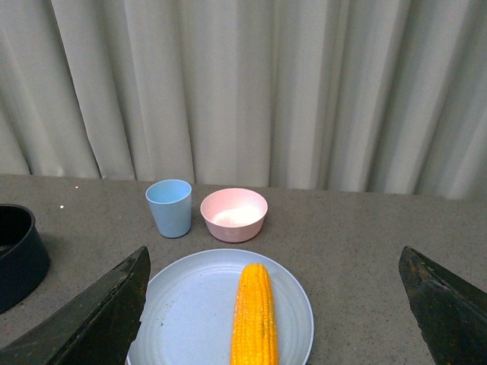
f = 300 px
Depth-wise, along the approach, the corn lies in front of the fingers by twelve centimetres.
